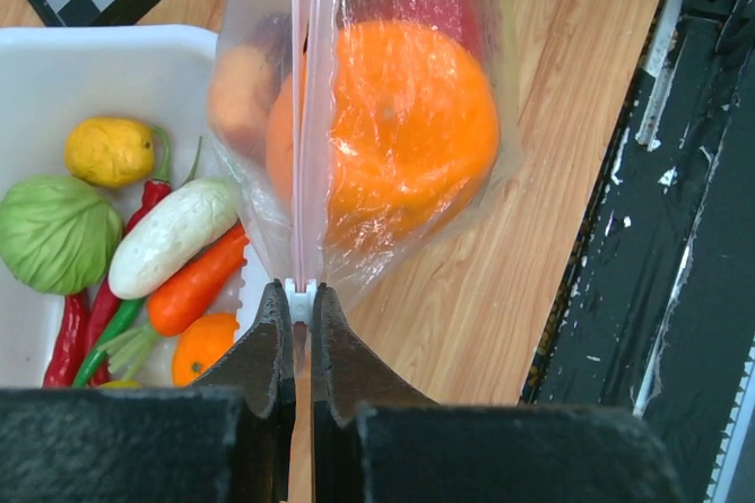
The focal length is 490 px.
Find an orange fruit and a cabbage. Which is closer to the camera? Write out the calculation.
Orange fruit: pixel (415, 130), depth ≈ 14.9 cm
Cabbage: pixel (55, 223), depth ≈ 37.0 cm
Compare the depths: 14.9 < 37.0
Closer to the camera: orange fruit
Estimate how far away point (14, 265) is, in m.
0.369
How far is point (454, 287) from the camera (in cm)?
38.5
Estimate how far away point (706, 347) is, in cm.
33.8
